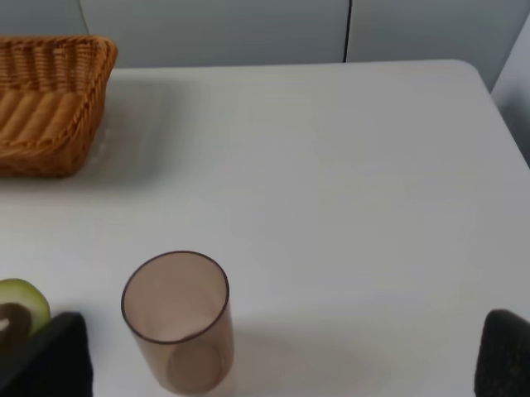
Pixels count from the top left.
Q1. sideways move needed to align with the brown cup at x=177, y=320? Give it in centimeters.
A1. Left: 7 cm

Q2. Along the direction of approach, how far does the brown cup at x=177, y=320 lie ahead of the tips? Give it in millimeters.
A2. 239 mm

